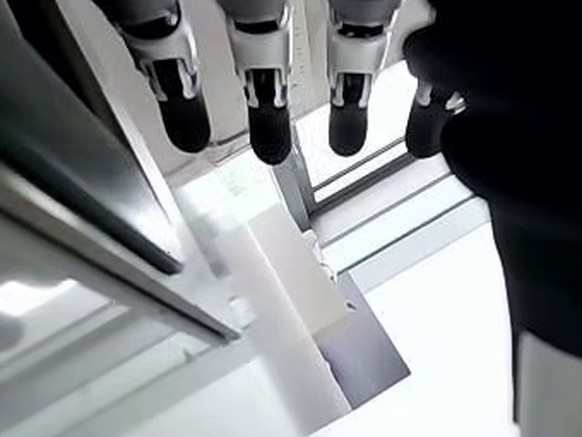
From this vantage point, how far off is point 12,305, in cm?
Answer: 6.9
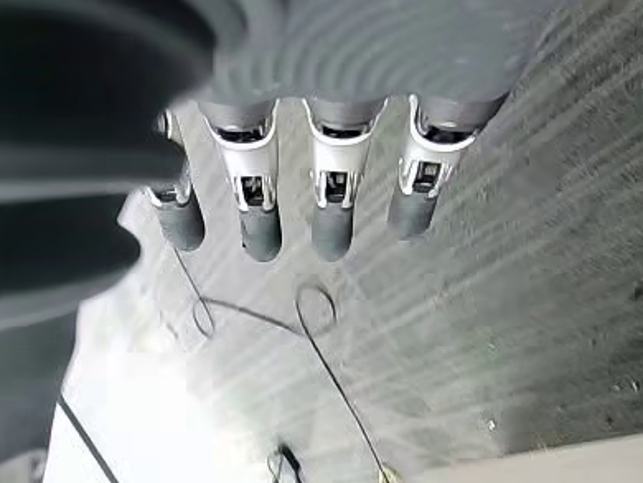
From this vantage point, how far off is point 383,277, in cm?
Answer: 97.5
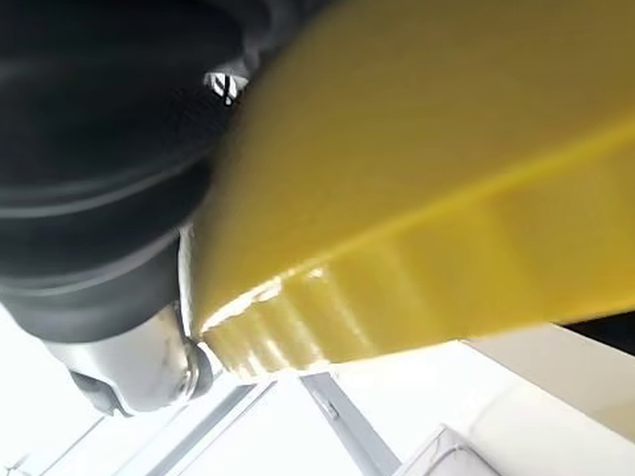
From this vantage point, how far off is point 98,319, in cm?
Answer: 7.7
